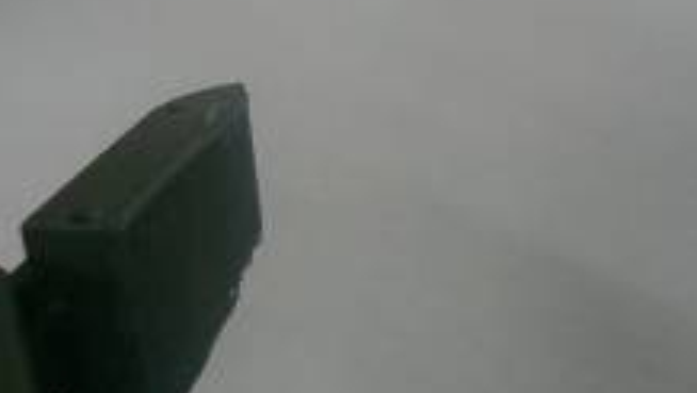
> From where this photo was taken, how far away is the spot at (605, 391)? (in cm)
Looks like 12 centimetres.
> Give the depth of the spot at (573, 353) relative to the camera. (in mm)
It's about 129 millimetres away.
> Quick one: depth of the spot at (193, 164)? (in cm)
Estimated at 8 centimetres.
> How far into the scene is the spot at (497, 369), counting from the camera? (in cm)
Close to 13 centimetres.
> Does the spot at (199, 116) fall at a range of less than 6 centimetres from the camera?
No
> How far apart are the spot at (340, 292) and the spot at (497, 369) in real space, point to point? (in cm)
Close to 3 centimetres.
